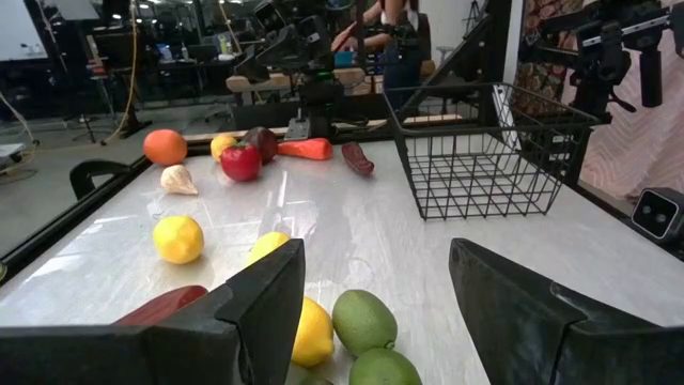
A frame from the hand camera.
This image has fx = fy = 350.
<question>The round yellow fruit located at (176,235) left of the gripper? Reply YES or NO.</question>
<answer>YES</answer>
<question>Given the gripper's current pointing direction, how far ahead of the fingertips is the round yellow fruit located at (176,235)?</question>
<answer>Something like 236 mm.</answer>
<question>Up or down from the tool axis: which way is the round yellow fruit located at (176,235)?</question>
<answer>You'd move down.</answer>
